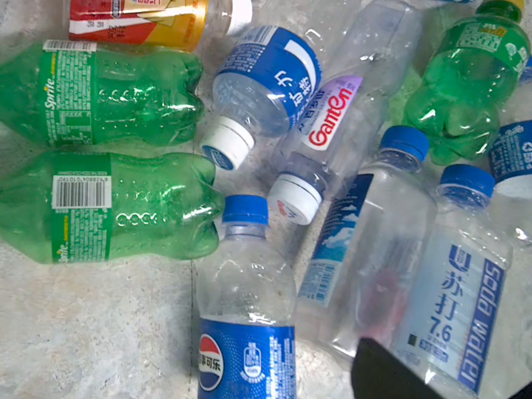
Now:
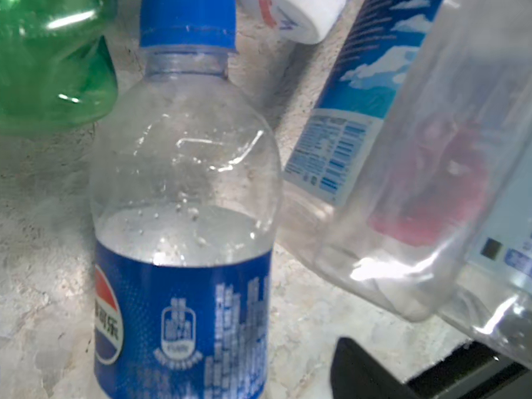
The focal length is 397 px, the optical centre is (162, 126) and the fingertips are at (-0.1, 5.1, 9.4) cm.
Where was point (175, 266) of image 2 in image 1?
[249, 325]
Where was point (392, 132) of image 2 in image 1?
[347, 269]
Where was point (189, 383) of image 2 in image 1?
[259, 392]
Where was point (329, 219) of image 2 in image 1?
[322, 315]
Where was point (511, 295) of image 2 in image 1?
[428, 368]
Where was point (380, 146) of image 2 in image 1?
[342, 276]
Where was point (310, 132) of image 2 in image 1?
[309, 271]
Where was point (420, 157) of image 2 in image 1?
[362, 282]
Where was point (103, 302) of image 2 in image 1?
[208, 352]
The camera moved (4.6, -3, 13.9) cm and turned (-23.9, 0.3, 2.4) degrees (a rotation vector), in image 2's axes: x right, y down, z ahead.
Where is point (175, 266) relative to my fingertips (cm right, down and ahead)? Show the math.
Same point in image 1: (249, 325)
Lens distortion: small, but non-square pixels can throw off triangulation
Estimated depth ≈ 10.2 cm
Right of the camera ≈ 0.3 cm
Down from the camera ≈ 3.4 cm
Offset = (right, down, depth) - fingertips = (0.3, 3.4, 10.2) - (-0.1, 5.1, 9.4) = (0.4, -1.7, 0.8) cm
Is that point where the fingertips would close? maybe
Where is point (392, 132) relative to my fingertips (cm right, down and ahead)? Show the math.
Same point in image 1: (347, 269)
Lens distortion: small
Without the rotation = (347, 269) rotated by (23.9, -0.3, -2.4) degrees = (337, 90)
Disparity in x = 337 - 392 = -55 px
Pixels from centre = 337 - 162 = 175 px
Depth = (focal length * move right - pixels from centre * move ahead) / disparity = (397 * 4.6 - 175 * 13.9) / (-55) = (1826.2 - 2432.5) / (-55) = -606.3 / (-55) = 11.0 cm
Right of the camera = (x - centre x) * depth / focal length = (392 - 162) * 11.0 / 397 = 6.4 cm
Down from the camera = (y - centre y) * depth / focal length = (132 - 126) * 11.0 / 397 = 0.2 cm
Offset = (right, down, depth) - fingertips = (6.4, 0.2, 11.0) - (-0.1, 5.1, 9.4) = (6.5, -4.9, 1.6) cm
Is that point where the fingertips would close? no
